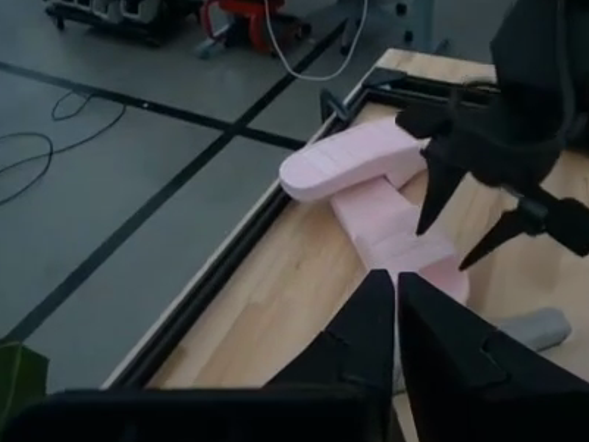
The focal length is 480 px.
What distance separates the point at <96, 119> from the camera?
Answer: About 2.51m.
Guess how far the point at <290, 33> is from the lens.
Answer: About 2.82m.
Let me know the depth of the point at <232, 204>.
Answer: About 1.93m.
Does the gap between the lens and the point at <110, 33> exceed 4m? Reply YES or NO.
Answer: NO.
